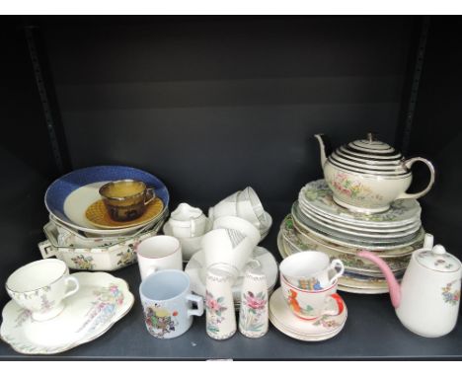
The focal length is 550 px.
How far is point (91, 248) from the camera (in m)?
1.01
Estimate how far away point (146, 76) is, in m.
1.14
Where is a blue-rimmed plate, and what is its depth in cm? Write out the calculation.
Position in the image: (87, 192)
Edges: (45, 203), (162, 182)
Size in pixels = √((162 - 45)² + (203 - 182)²) = 119 px
Real size ≈ 24.7 cm
Distance = focal length × real size / size in pixels = 550 × 24.7 / 119 = 114.2 cm
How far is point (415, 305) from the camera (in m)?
0.88
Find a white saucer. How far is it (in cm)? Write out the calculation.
Position in the image: (257, 255)
Edges: (189, 275), (276, 267)
Size in pixels = √((276 - 189)² + (275 - 267)²) = 87 px
Real size ≈ 16.2 cm
Distance = focal length × real size / size in pixels = 550 × 16.2 / 87 = 102.4 cm
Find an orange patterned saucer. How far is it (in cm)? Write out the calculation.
Position in the image: (109, 223)
Edges: (86, 217), (161, 212)
Size in pixels = √((161 - 86)² + (217 - 212)²) = 75 px
Real size ≈ 15.2 cm
Distance = focal length × real size / size in pixels = 550 × 15.2 / 75 = 111.5 cm
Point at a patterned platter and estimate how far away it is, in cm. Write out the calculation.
Position in the image: (350, 239)
Edges: (294, 224), (422, 238)
Size in pixels = √((422 - 294)² + (238 - 224)²) = 129 px
Real size ≈ 22.5 cm
Distance = focal length × real size / size in pixels = 550 × 22.5 / 129 = 95.9 cm
